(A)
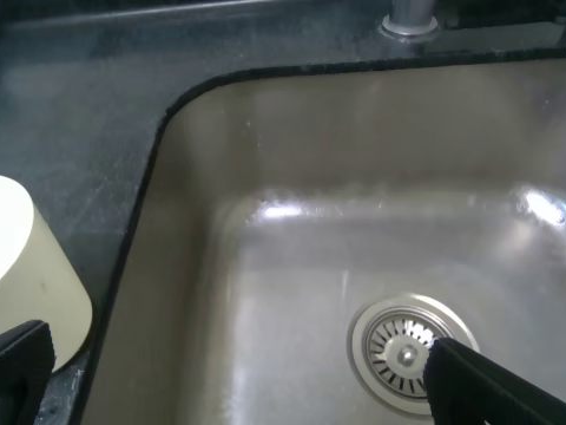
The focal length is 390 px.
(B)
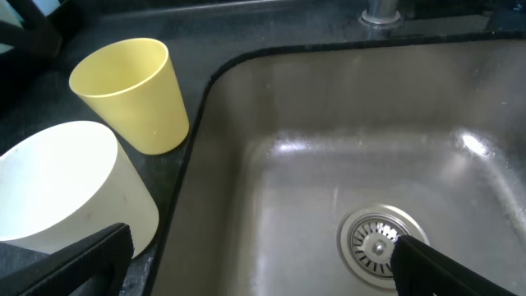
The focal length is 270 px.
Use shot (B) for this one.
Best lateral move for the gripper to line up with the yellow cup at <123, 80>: left.
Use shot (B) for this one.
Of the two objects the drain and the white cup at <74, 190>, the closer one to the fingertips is the white cup.
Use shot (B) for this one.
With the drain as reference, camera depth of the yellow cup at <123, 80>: closer.
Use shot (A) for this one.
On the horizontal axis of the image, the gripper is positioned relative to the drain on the left.
